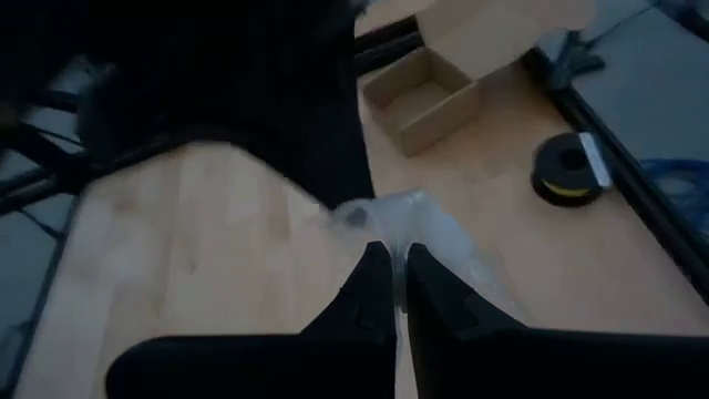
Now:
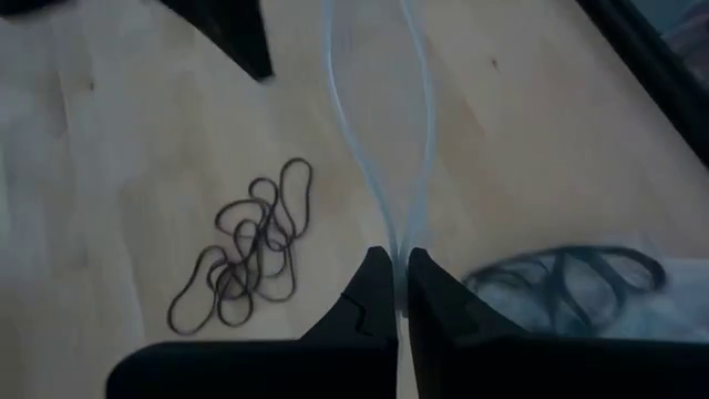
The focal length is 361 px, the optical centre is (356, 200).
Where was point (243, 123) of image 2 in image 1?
hidden
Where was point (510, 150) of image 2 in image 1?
out of view
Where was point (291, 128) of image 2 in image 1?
hidden
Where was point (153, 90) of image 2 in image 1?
[242, 285]
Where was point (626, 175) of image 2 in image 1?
out of view
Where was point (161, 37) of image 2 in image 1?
[260, 234]
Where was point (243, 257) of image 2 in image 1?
out of view
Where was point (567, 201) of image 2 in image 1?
out of view
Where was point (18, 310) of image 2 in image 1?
out of view
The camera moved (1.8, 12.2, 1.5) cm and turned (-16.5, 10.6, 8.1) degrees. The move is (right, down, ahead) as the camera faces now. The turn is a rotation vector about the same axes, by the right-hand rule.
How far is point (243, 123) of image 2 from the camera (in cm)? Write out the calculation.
Match in image 1: hidden, so can't triangulate
Depth by eye ≈ 35.2 cm
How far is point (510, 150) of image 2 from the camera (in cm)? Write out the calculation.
Match in image 1: out of view, so can't triangulate
Depth by eye ≈ 29.7 cm
